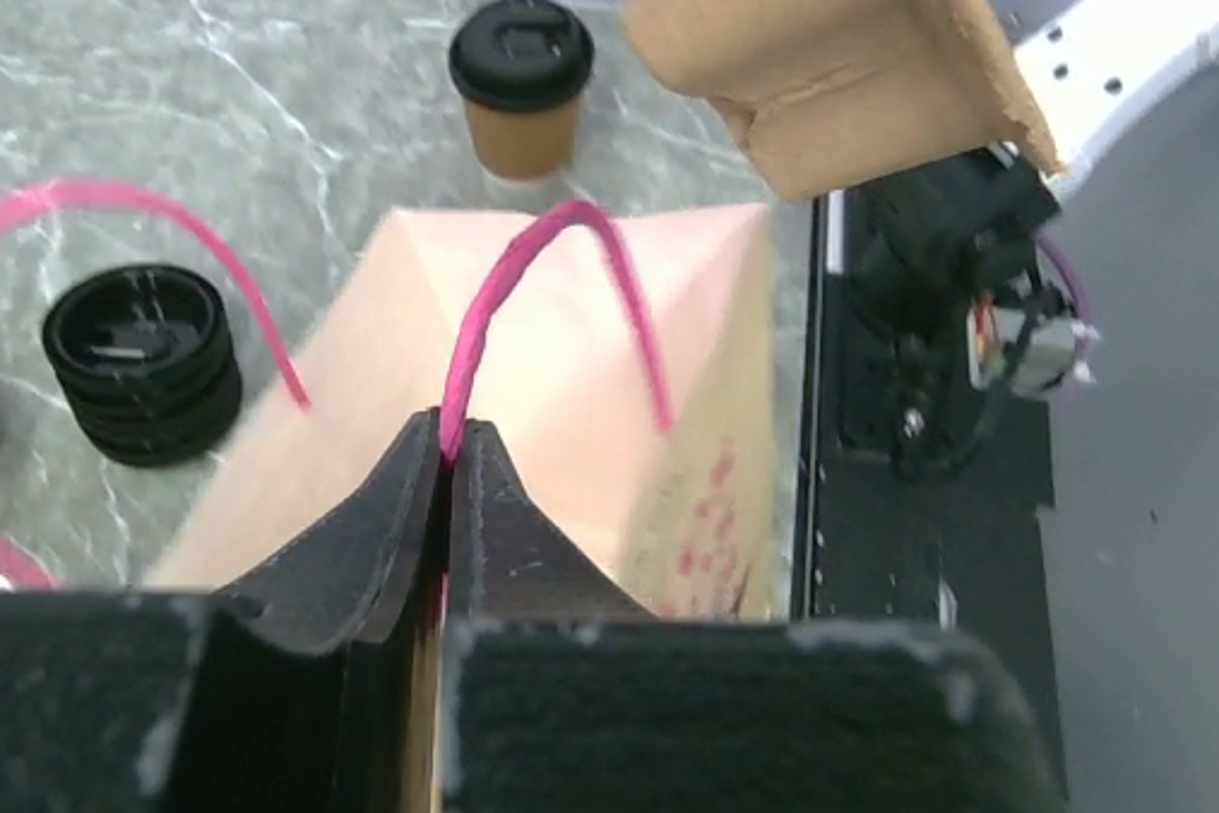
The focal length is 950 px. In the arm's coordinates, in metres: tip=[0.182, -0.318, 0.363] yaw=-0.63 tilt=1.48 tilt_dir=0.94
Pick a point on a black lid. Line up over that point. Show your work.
Black lid: pixel (522, 58)
Where the gripper would land: (519, 785)
Error right in the picture ≈ 0.007 m
Error up in the picture ≈ 0.366 m
Picture right, in the arm's axes = (cos(yaw), sin(yaw)) = (cos(-0.63), sin(-0.63)) = (0.808, -0.589)
Picture up, in the arm's axes = (-sin(yaw), cos(yaw)) = (0.589, 0.808)
Move = error right × picture right + error up × picture up = 0.007 × (0.808, -0.589) + 0.366 × (0.589, 0.808) = (0.221, 0.292) m
Goal = tip + move = (0.182, -0.318) + (0.221, 0.292) = (0.403, -0.026) m
Distance to move = √(0.221² + 0.292²) = 0.366 m
Lined up to begin with (within 0.02 m)? 0.366 ≥ 0.02, so no
